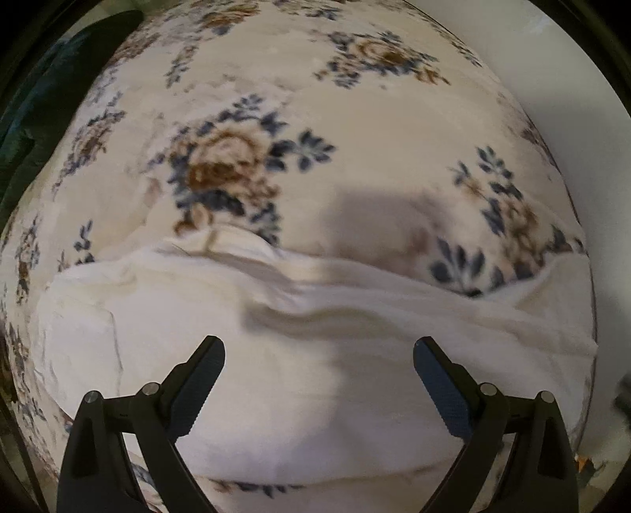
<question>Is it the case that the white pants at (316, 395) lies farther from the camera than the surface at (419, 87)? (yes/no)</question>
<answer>No</answer>
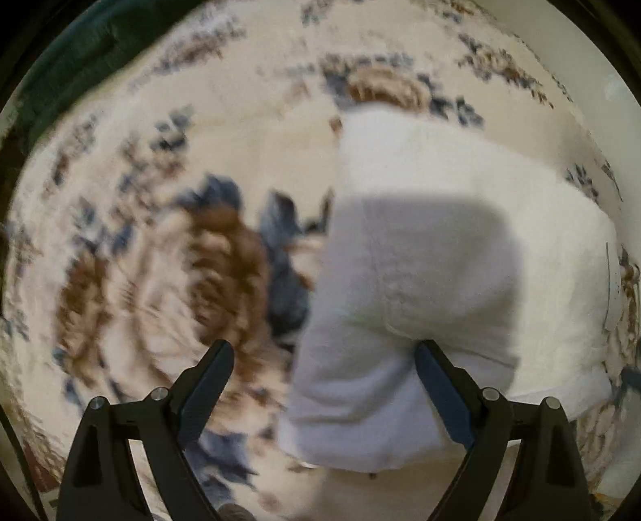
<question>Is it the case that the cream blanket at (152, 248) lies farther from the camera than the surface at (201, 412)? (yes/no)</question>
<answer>Yes</answer>
